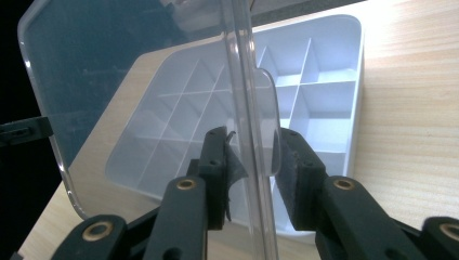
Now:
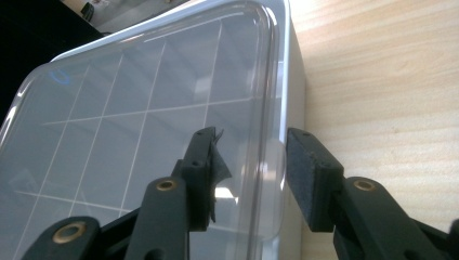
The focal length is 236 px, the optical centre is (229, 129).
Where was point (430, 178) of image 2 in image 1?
[448, 169]
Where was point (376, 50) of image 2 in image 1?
[427, 80]
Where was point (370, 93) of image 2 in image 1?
[416, 108]
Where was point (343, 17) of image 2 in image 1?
[407, 53]
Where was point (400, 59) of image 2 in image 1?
[445, 88]
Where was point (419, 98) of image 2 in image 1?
[453, 116]
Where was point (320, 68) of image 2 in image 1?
[381, 85]
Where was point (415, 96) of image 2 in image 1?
[450, 115]
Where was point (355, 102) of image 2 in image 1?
[403, 112]
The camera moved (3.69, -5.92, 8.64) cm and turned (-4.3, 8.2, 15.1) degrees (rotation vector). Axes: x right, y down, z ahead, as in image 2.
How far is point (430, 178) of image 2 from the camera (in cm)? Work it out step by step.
Same point in image 1: (448, 169)
Lens distortion: small
Without the rotation = (448, 169) rotated by (4.3, -8.2, -15.1) degrees = (393, 100)
Shift in y = 100 − 178 = -78 px
Pixels from centre = 100 − 129 = -29 px
Depth = (focal length × move down − pixels from centre × move ahead) / shift = (236 × (-5.92) − (-29) × 8.64) / (-78) = (-1397.12 − (-250.56)) / (-78) = -1146.56 / (-78) = 14.7 cm
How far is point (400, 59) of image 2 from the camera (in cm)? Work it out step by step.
Same point in image 1: (445, 88)
Lens distortion: small
Without the rotation = (445, 88) rotated by (4.3, -8.2, -15.1) degrees = (376, 28)
Shift in y = 28 − 59 = -31 px
Pixels from centre = 28 − 129 = -101 px
Depth = (focal length × move down − pixels from centre × move ahead) / shift = (236 × (-5.92) − (-101) × 8.64) / (-31) = (-1397.12 − (-872.64)) / (-31) = -524.48 / (-31) = 16.9 cm
